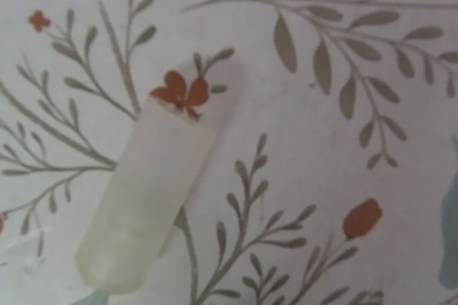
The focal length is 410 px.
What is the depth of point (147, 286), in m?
0.094
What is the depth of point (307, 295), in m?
0.095
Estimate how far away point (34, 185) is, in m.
0.090
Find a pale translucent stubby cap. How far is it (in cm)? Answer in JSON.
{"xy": [159, 165], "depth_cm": 9.0}
